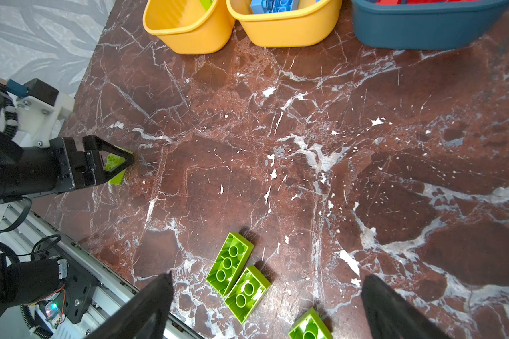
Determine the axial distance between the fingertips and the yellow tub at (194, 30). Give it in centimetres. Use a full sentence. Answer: Looking down the gripper's axis, the fingertips are behind the yellow tub at (194, 30) by 30.5 centimetres.
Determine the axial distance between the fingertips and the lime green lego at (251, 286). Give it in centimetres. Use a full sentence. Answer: Looking down the gripper's axis, the fingertips are behind the lime green lego at (251, 286) by 8.9 centimetres.
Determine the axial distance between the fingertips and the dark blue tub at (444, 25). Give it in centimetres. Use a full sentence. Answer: Looking down the gripper's axis, the fingertips are behind the dark blue tub at (444, 25) by 17.1 centimetres.
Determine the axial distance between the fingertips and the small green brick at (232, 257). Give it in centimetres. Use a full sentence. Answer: Looking down the gripper's axis, the fingertips are behind the small green brick at (232, 257) by 11.1 centimetres.
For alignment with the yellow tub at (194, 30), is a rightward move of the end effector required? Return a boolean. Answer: False
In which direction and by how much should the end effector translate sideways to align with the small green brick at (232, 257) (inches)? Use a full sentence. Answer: For the fingers to line up with the small green brick at (232, 257), the hand should shift 1.5 inches left.
